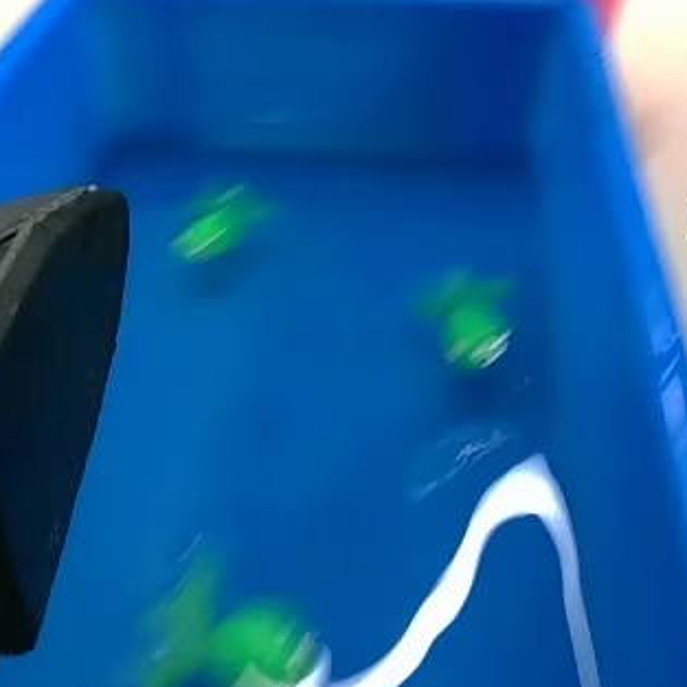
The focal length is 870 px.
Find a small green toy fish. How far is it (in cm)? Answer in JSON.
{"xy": [477, 334], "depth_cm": 25.3}
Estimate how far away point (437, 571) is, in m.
0.204
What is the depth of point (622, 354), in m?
0.193
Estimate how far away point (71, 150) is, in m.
0.305
